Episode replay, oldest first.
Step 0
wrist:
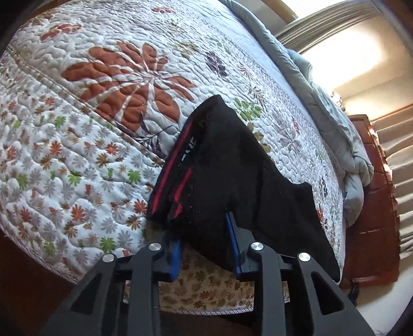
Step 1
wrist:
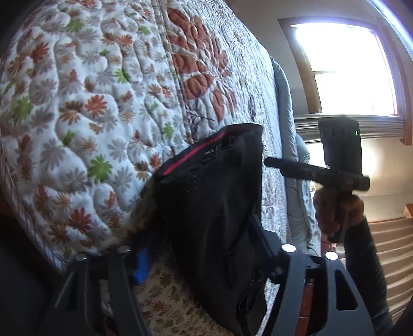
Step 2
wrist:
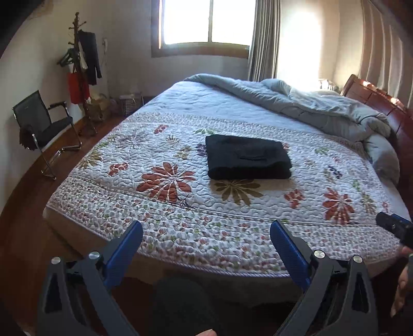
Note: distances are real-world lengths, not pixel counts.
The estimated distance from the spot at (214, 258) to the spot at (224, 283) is 7 centimetres.
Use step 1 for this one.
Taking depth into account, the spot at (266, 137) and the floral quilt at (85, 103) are 53 centimetres apart.
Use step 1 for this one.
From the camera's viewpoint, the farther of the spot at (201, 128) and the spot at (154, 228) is the spot at (201, 128).
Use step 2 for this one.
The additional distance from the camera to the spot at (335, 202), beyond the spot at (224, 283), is 12 centimetres.
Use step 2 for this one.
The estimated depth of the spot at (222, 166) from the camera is 48 centimetres.
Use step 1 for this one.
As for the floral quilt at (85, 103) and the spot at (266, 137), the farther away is the spot at (266, 137).
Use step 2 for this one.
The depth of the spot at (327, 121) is 80 centimetres.
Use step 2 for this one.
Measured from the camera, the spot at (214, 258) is 32 centimetres away.
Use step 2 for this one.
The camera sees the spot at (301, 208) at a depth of 42 centimetres.
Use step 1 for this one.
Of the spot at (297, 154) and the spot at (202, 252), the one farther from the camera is the spot at (297, 154).
